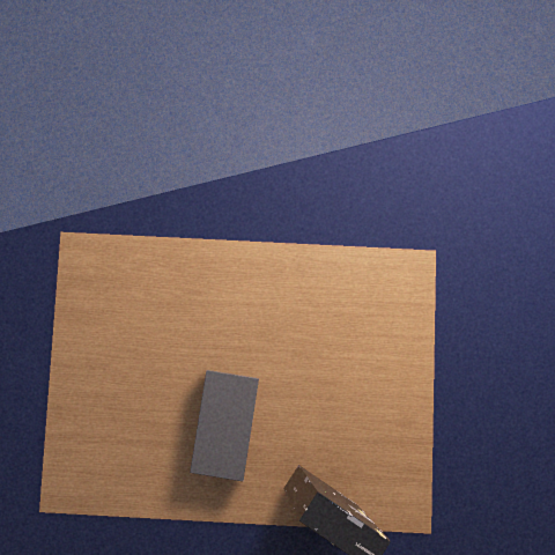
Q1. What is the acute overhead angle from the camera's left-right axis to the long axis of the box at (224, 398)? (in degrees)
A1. 81°.

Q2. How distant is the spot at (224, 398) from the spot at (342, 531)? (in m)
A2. 0.263 m.

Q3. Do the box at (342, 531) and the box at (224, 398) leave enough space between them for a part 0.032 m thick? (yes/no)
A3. Yes.

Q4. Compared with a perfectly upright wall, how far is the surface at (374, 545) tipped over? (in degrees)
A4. 90°.

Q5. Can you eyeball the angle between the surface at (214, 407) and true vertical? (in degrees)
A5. 90°.

